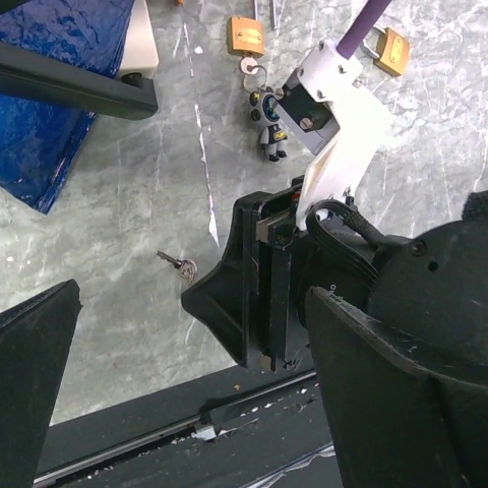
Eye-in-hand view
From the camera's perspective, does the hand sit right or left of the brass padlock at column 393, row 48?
Left

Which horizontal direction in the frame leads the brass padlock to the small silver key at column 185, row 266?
Left

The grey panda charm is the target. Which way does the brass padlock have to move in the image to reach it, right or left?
Left

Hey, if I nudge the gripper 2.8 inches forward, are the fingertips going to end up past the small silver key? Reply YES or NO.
NO

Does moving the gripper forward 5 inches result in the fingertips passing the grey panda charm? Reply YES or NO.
NO

